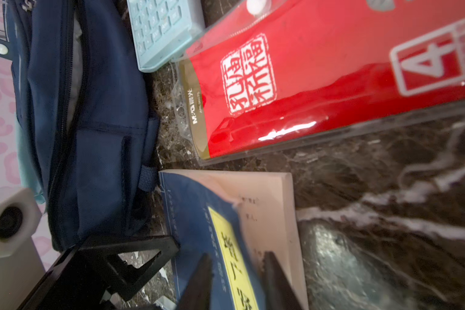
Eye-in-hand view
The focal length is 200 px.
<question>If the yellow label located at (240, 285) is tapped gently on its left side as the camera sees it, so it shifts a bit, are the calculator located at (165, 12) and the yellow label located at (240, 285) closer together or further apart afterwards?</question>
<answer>further apart</answer>
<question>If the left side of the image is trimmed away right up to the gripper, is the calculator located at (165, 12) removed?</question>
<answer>yes</answer>
